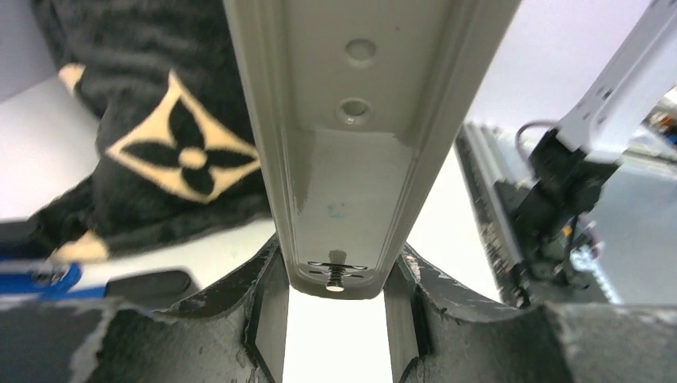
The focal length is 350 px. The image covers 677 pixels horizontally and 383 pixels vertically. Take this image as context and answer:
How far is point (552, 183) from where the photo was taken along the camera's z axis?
42.9cm

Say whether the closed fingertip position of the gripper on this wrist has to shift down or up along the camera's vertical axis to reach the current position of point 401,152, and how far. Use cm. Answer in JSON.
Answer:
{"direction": "up", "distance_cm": 2.7}

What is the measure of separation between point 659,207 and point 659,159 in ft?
0.771

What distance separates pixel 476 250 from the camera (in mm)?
463

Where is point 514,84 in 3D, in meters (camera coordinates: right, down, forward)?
(0.346, -0.220, 0.694)

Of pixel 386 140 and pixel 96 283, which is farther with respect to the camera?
pixel 96 283

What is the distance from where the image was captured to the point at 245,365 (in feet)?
0.249

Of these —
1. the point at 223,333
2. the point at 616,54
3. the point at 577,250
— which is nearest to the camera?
the point at 223,333

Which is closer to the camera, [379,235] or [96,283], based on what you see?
[379,235]

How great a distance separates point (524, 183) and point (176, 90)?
56.5 cm

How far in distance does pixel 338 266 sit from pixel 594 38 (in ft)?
2.497

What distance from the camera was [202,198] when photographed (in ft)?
1.226

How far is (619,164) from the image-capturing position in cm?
40.1

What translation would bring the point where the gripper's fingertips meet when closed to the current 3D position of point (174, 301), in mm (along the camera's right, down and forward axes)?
(-126, 63, 109)

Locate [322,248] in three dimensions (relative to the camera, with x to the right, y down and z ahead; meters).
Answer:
(-0.007, 0.017, 0.107)

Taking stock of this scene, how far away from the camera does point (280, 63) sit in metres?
0.055

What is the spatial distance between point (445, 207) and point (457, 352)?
0.479 m

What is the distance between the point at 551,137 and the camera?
1.437 feet

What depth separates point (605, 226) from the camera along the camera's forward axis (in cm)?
56.4

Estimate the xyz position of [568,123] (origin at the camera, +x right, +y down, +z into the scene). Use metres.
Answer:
(0.273, -0.085, 0.417)

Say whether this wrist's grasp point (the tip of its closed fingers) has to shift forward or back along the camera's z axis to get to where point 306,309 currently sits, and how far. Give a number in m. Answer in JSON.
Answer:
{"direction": "forward", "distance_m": 0.196}

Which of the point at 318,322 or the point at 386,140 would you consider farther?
the point at 318,322

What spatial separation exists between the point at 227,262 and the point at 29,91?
0.441m

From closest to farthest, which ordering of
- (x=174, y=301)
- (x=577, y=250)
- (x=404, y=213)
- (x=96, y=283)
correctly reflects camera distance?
1. (x=404, y=213)
2. (x=174, y=301)
3. (x=96, y=283)
4. (x=577, y=250)

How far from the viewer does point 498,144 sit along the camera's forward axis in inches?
27.72

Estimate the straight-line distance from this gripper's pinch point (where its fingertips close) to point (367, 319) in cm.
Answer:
23.2

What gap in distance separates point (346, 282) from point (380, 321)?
0.250 meters
